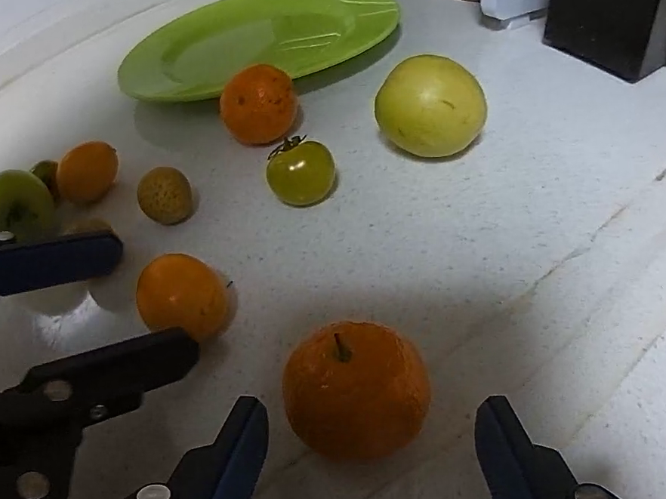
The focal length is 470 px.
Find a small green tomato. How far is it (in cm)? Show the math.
Position in the image: (299, 170)
Opposite edges: (267, 163), (334, 180)
Size in pixels = √((334 − 267)² + (180 − 163)²) = 69 px
Real size ≈ 3.0 cm
Distance = focal length × real size / size in pixels = 470 × 3.0 / 69 = 20.4 cm
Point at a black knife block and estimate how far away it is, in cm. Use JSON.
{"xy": [627, 10], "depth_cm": 23.6}
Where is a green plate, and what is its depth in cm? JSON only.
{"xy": [303, 28], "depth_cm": 33.4}
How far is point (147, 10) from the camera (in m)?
0.47
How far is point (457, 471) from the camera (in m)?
0.13
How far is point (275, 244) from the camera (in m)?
0.19
